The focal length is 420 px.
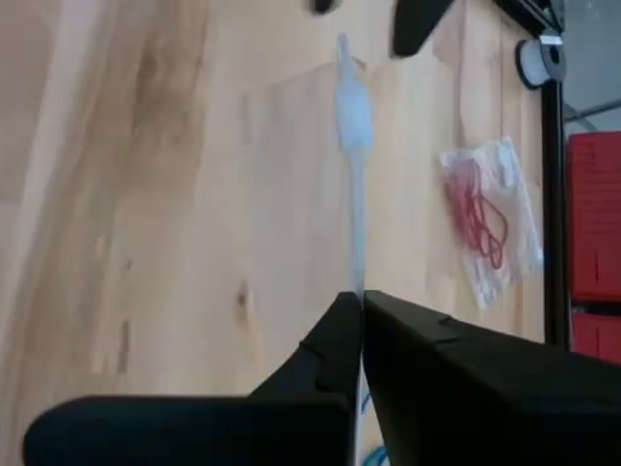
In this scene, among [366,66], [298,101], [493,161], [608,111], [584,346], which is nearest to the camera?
[298,101]

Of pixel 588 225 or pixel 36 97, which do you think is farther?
pixel 588 225

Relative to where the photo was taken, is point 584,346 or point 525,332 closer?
point 525,332

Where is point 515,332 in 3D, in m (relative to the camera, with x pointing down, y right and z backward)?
(0.111, 0.230, -0.464)

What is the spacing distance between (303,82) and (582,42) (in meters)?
2.983

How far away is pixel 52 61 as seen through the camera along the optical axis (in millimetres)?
223

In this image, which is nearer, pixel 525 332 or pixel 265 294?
pixel 265 294

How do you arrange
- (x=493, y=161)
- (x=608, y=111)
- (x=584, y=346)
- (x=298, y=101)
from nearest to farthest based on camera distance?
(x=298, y=101), (x=493, y=161), (x=584, y=346), (x=608, y=111)

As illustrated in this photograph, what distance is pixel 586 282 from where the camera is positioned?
1234 millimetres

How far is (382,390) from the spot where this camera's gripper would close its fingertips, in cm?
2.8

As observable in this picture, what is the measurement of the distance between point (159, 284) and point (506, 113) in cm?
44.6

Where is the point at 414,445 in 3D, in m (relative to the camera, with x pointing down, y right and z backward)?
(0.034, 0.017, -0.066)

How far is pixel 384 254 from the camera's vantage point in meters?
0.354

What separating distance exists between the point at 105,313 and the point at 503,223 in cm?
41.0

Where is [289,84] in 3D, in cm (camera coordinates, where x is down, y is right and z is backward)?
(-11.0, -1.6, -31.3)

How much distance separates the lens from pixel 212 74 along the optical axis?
277 mm

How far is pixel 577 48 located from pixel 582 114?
1549mm

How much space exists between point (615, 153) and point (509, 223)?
43.54 inches

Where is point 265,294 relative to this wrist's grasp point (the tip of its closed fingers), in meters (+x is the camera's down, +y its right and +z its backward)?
(0.022, -0.042, -0.175)

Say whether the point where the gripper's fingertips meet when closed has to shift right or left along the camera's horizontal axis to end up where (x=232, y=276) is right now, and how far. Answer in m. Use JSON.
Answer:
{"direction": "left", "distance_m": 0.063}

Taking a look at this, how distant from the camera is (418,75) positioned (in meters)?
0.406

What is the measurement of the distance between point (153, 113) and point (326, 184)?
0.438 feet

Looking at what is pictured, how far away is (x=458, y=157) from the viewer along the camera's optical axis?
0.428 meters

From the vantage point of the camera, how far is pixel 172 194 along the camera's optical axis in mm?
254

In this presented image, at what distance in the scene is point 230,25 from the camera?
28.8 cm

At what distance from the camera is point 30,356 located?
0.204 m

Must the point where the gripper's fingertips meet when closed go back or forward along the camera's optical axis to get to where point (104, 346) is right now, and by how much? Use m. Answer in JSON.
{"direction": "forward", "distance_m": 0.115}
